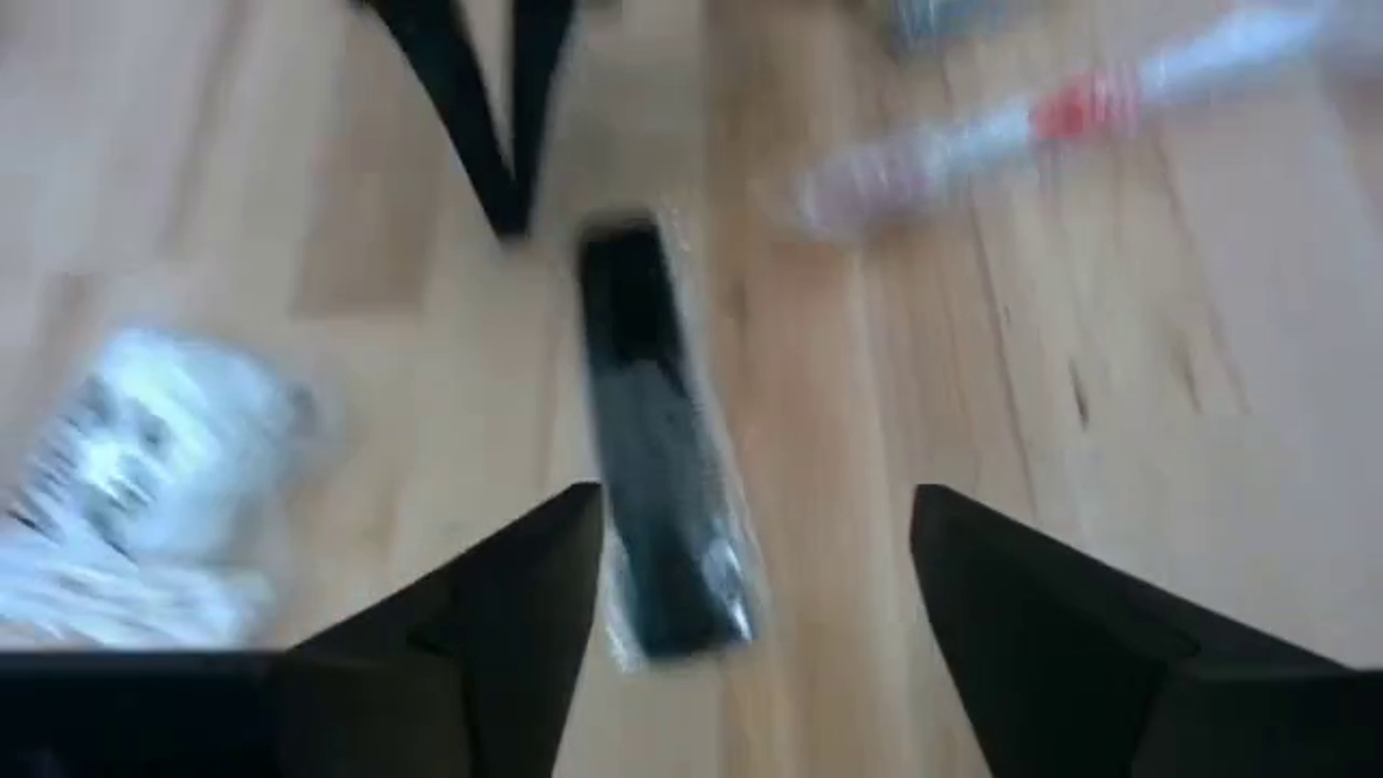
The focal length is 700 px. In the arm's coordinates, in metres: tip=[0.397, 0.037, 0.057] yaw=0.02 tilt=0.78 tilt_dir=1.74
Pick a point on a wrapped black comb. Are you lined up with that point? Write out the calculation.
Wrapped black comb: pixel (660, 463)
Going straight down, the gripper lands at: (776, 579)
Gap right in the image ≈ -0.029 m
Gap up in the image ≈ 0.031 m
Image right, in the arm's axes = (cos(yaw), sin(yaw)) = (cos(0.02), sin(0.02)) = (1.000, 0.020)
Image up, in the arm's axes = (-sin(yaw), cos(yaw)) = (-0.020, 1.000)
Move = gap right × image right + gap up × image up = -0.029 × (1.000, 0.020) + 0.031 × (-0.020, 1.000) = (-0.030, 0.030) m
Target = tip + move = (0.397, 0.037) + (-0.030, 0.030) = (0.367, 0.067) m
Distance to move = √((-0.030)² + 0.030²) = 0.042 m
Lined up (within 0.02 m)? 0.042 ≥ 0.02, so no
